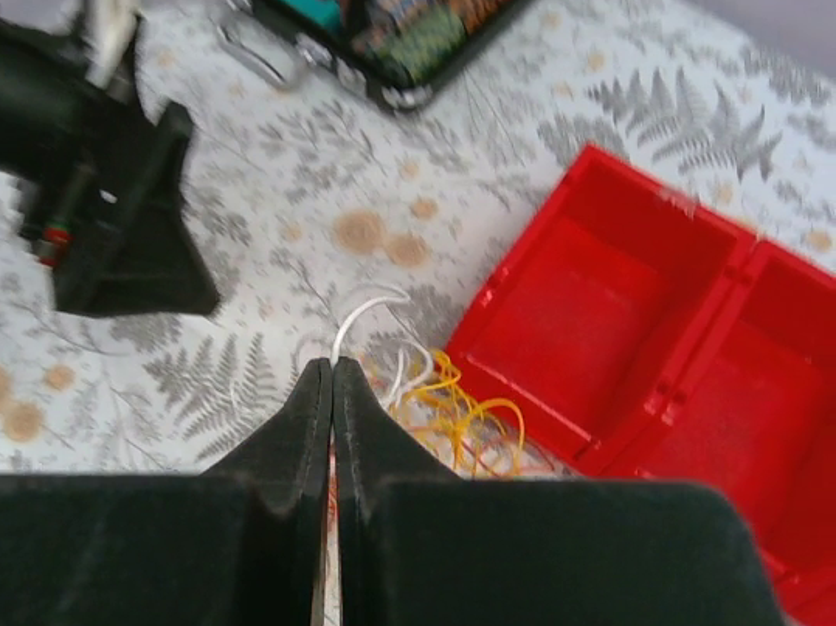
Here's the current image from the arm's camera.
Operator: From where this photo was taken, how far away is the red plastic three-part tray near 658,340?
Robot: 396 mm
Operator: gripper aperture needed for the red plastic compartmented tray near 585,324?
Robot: 118 mm
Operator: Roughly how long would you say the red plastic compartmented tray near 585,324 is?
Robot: 174 mm
